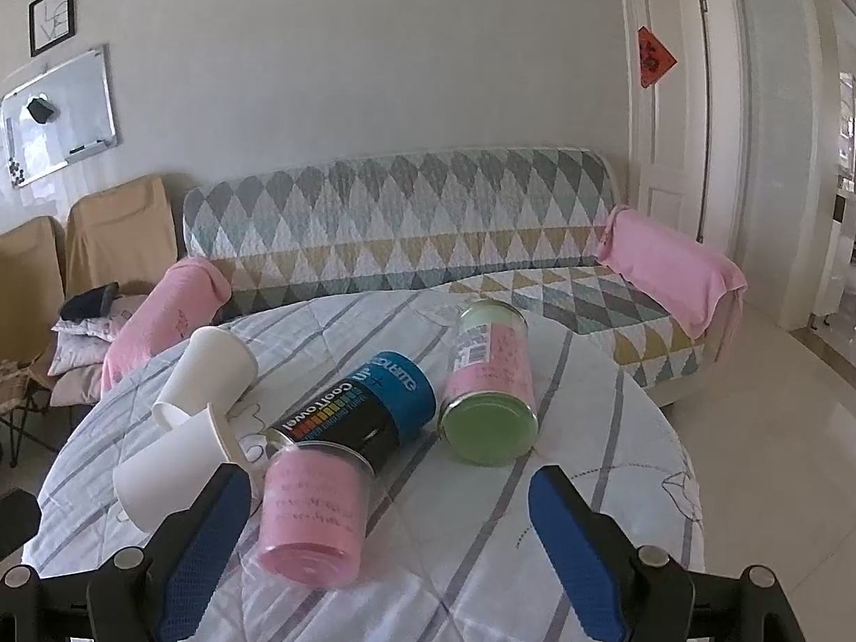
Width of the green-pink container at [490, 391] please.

5.9 cm.

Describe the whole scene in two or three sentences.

A round table covered with a white, grey-striped cloth holds two white cups, a blue and black cylinder, and two containers with pink on them. Behind it is a sofa with a diamond-patterned cover and pink cloths over its arms, with a whiteboard on the wall to the left and a white door to the right. Two blue-padded gripper fingers reach in from the bottom of the view.

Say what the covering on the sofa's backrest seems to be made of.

It seems to be made of quilted fabric.

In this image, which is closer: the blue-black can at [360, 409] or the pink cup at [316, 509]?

The pink cup.

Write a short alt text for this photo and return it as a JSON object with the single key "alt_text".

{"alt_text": "Cups and cylindrical containers on a cloth-covered table in front of a sofa, seen between gripper fingers"}

